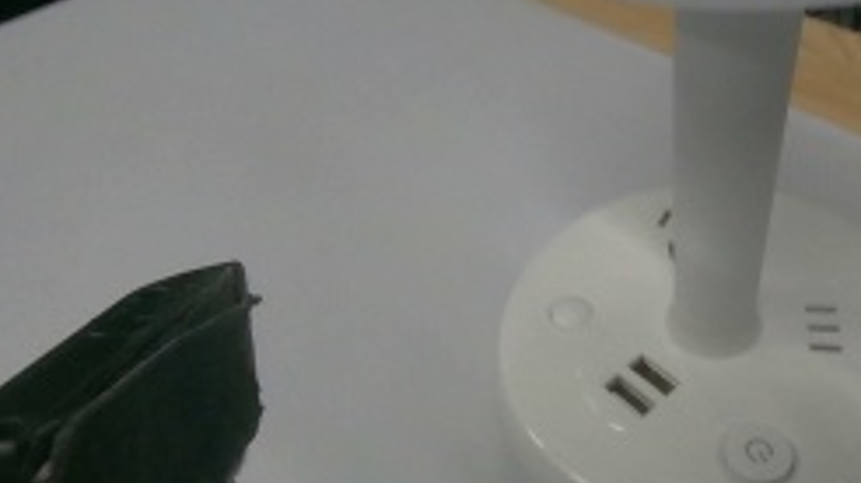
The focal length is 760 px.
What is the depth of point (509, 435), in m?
0.195
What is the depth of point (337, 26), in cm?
40.8
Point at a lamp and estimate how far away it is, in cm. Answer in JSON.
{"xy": [726, 376], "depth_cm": 18.9}
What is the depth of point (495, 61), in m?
0.365
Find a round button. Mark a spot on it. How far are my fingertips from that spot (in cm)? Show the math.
Where the fingertips would meet: pixel (598, 295), depth ≈ 11.2 cm
Round button: pixel (757, 453), depth ≈ 17.2 cm
Ahead = object depth - fingertip depth = 17.2 - 11.2 = 6.0 cm
Right of the fingertips ≈ 4.1 cm
Down from the fingertips ≈ 3.9 cm
Distance = √(ahead² + right² + down²) = √(6.0² + 4.1² + 3.9²) = 8.2 cm
